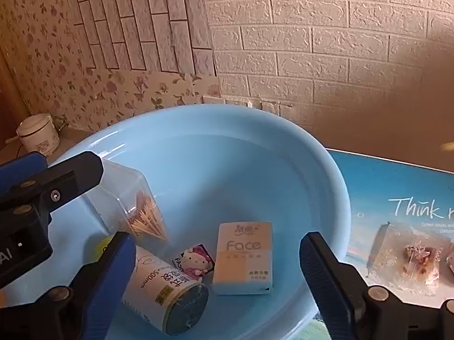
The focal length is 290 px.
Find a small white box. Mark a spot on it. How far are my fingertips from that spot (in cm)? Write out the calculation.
Where the fingertips would meet: pixel (219, 238), depth: about 12.9 cm
Small white box: pixel (244, 244), depth: about 23.3 cm
Ahead = object depth - fingertip depth = 23.3 - 12.9 = 10.4 cm
Right of the fingertips: about 2.1 cm
Down from the fingertips: about 3.5 cm
Distance = sqrt(ahead^2 + right^2 + down^2) = sqrt(10.4^2 + 2.1^2 + 3.5^2) = 11.2 cm
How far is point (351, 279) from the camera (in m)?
0.079
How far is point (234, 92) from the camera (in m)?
0.893
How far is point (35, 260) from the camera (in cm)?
7.9
